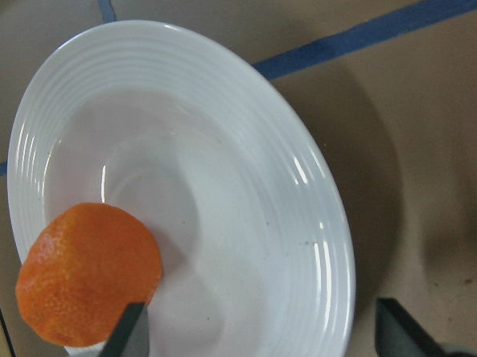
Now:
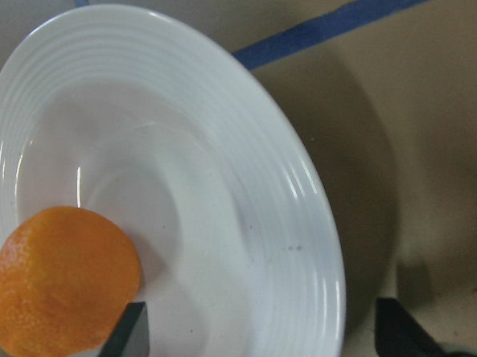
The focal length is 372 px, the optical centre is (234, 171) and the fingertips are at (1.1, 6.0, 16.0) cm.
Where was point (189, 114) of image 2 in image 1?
[209, 117]
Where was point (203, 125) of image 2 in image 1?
[222, 127]
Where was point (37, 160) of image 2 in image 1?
[64, 159]
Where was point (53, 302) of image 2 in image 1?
[89, 291]
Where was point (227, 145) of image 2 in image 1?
[248, 148]
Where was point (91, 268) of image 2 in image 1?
[120, 260]
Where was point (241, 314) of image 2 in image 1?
[256, 303]
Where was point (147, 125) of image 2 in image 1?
[169, 128]
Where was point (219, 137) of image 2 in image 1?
[240, 139]
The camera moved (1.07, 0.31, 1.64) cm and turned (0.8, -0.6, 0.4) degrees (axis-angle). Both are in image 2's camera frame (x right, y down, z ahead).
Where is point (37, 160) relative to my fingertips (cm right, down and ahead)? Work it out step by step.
Same point in image 1: (64, 159)
Lens distortion: small
Without the rotation = (64, 159) rotated by (-0.8, 0.6, -0.4) degrees = (69, 165)
Disparity in x = 69 - 37 = 32 px
Pixels from centre = 69 - 234 = -165 px
Depth = (focal length * move right - pixels from centre * move ahead) / disparity = (372 * 1.07 - (-165) * 1.64) / 32 = (398.04 - (-270.6)) / 32 = 668.64 / 32 = 20.9 cm
Right of the camera = (x - centre x) * depth / focal length = (37 - 234) * 20.9 / 372 = -11.1 cm
Down from the camera = (y - centre y) * depth / focal length = (160 - 171) * 20.9 / 372 = -0.6 cm
From the fingertips = (right, down, depth) - fingertips = (-11.1, -0.6, 20.9) - (1.1, 6.0, 16.0) = (-12.2, -6.6, 4.9) cm
Between the fingers? no
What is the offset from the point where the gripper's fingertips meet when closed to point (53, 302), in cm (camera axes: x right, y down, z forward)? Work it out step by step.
Same point in image 1: (89, 291)
Lens distortion: small
Without the rotation = (89, 291) rotated by (-0.8, 0.6, -0.4) degrees = (94, 297)
Disparity in x = 94 - 53 = 41 px
Pixels from centre = 94 - 234 = -140 px
Depth = (focal length * move right - pixels from centre * move ahead) / disparity = (372 * 1.07 - (-140) * 1.64) / 41 = (398.04 - (-229.6)) / 41 = 627.64 / 41 = 15.3 cm
Right of the camera = (x - centre x) * depth / focal length = (53 - 234) * 15.3 / 372 = -7.4 cm
Down from the camera = (y - centre y) * depth / focal length = (302 - 171) * 15.3 / 372 = 5.4 cm
From the fingertips = (right, down, depth) - fingertips = (-7.4, 5.4, 15.3) - (1.1, 6.0, 16.0) = (-8.5, -0.6, -0.7) cm
Between the fingers? no
